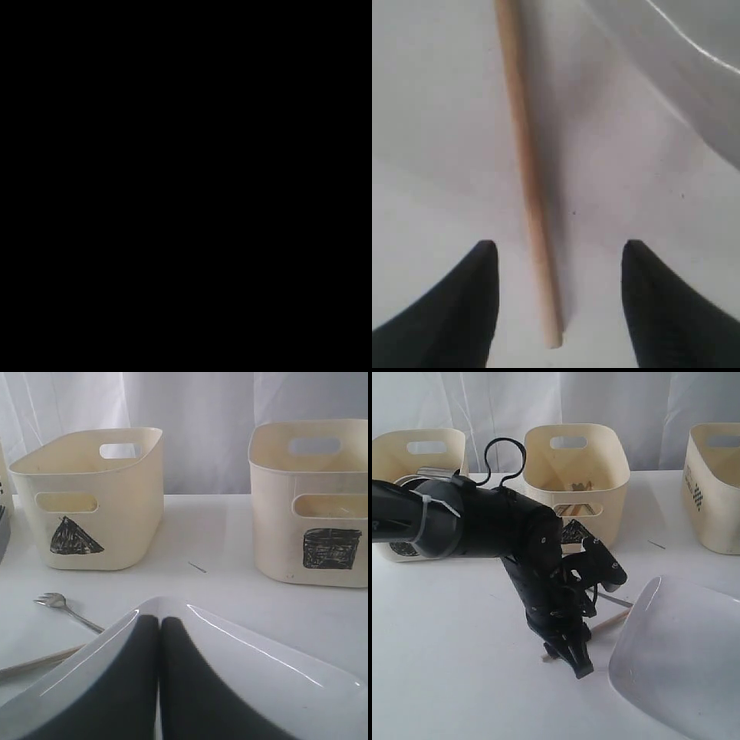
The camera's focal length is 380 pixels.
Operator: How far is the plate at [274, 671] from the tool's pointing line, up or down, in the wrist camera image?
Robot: You need 15.8 cm down.
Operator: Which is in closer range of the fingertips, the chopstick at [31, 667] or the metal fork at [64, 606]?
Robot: Looks like the chopstick.
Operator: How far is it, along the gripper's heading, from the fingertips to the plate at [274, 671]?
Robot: Roughly 17.7 cm ahead of the tips.
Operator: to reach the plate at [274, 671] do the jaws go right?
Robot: yep
